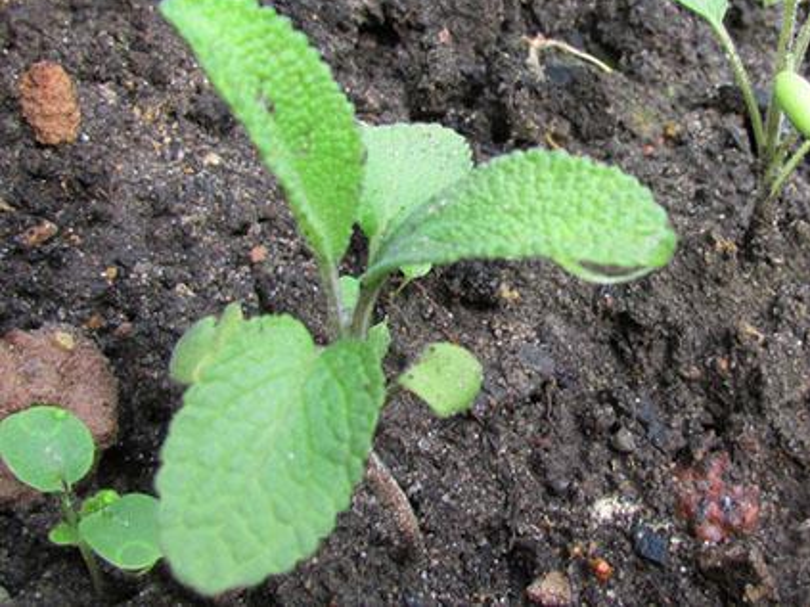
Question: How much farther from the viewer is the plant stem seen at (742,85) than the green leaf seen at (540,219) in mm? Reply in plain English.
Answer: It's 61mm farther away.

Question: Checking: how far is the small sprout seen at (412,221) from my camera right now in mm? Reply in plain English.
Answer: 185mm, roughly.

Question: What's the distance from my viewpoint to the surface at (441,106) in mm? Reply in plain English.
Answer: Around 261mm.

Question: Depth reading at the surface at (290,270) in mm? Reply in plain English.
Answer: That's 229mm.

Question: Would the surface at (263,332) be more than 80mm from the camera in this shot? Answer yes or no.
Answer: Yes.

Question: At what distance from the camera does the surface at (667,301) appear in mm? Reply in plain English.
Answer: 238mm or so.

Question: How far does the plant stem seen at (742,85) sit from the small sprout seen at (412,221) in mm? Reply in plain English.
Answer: Just about 66mm.

